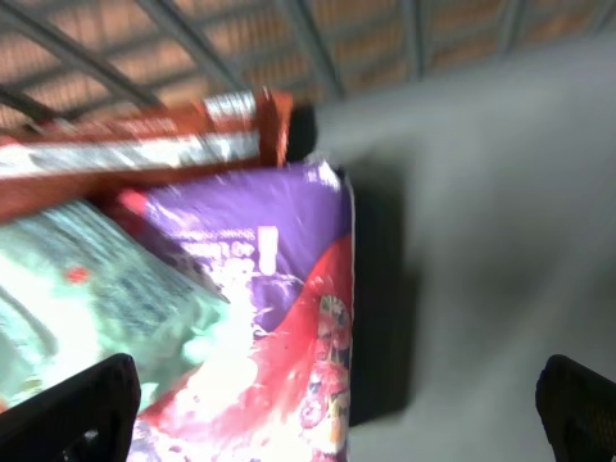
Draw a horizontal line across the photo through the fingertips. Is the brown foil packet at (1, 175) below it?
No.
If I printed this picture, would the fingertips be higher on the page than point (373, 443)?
Yes.
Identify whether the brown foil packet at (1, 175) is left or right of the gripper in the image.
I'm going with left.
